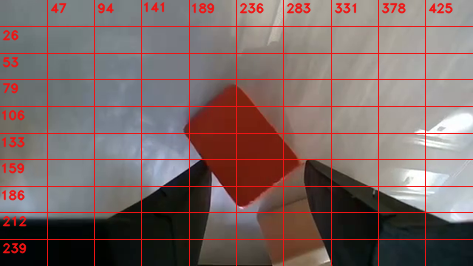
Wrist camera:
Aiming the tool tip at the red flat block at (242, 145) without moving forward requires 1 cm to the left and 2 cm up.
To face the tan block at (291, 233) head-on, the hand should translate 2 cm to the right and 4 cm down.
